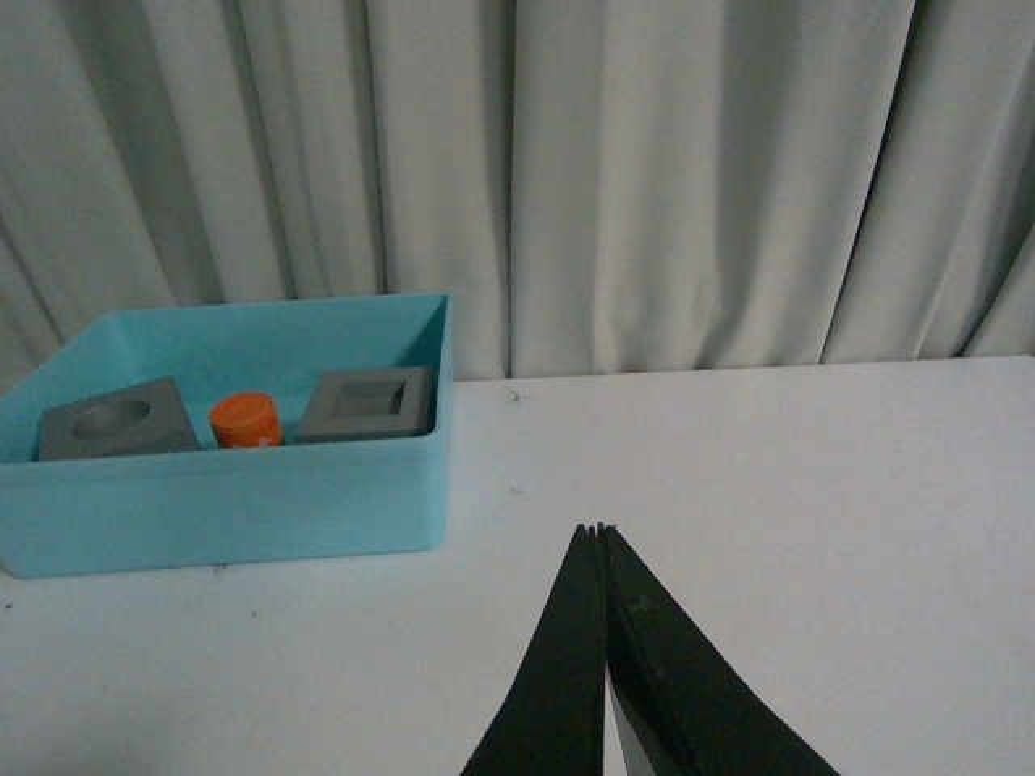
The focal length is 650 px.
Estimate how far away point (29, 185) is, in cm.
52.5
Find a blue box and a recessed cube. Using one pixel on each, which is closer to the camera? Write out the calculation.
Blue box: pixel (164, 510), depth ≈ 41.3 cm
Recessed cube: pixel (141, 419), depth ≈ 48.0 cm
Comparison: 41.3 < 48.0
Answer: blue box
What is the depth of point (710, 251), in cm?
60.0
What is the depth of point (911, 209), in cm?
55.4
